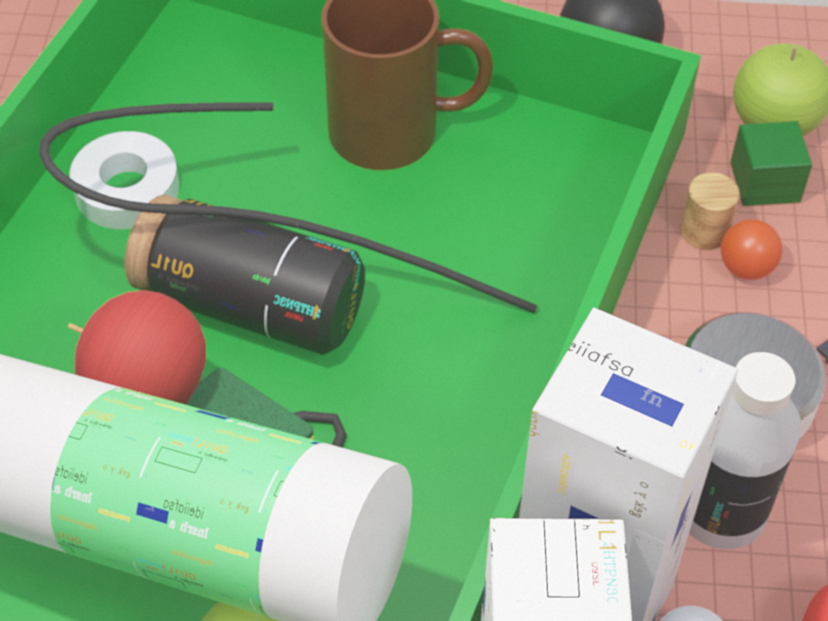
Estimate the distance that separates the cube at column 770, row 163 and the surface at column 613, row 240.
=> 5.9 inches
Checking: how far is the bottle at column 749, row 454 from my camera right now?
=> 31.7 inches
How big is the depth gap between the surface at column 28, row 158 and the surface at column 122, row 448?
=> 10.6 inches
